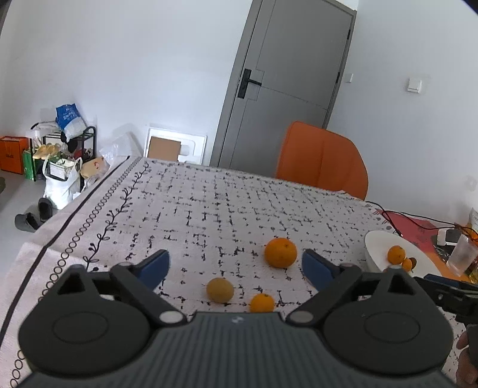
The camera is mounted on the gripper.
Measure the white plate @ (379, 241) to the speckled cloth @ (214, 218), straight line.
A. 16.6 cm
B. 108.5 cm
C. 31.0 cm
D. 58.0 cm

C. 31.0 cm

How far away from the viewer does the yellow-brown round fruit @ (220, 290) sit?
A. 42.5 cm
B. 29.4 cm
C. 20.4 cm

C. 20.4 cm

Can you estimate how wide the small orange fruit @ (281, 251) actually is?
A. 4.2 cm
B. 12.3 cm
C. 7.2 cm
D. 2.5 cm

A. 4.2 cm

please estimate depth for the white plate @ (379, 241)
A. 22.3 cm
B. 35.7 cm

B. 35.7 cm

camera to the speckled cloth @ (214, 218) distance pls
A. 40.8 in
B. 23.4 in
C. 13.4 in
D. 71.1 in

C. 13.4 in

